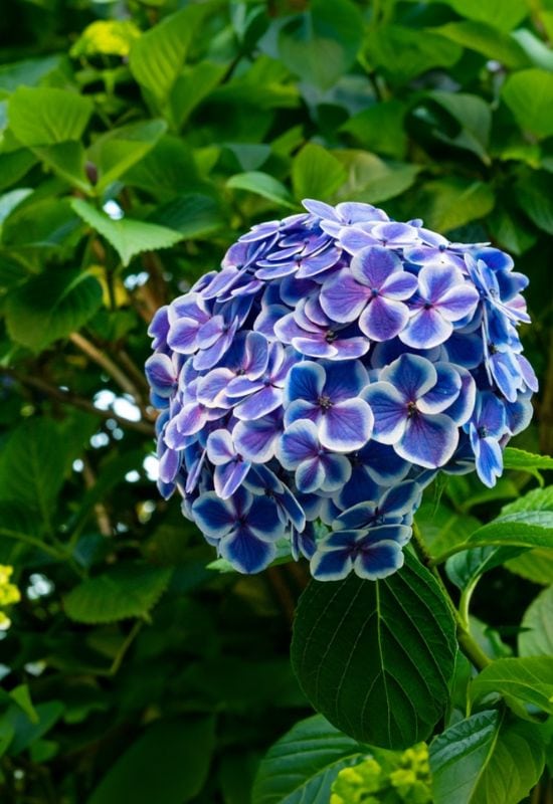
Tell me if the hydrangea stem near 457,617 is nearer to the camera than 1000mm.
yes

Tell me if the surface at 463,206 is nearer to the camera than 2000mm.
yes

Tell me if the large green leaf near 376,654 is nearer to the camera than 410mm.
no

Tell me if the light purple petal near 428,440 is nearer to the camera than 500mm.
no

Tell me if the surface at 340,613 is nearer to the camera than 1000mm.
yes

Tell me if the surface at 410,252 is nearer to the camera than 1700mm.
yes

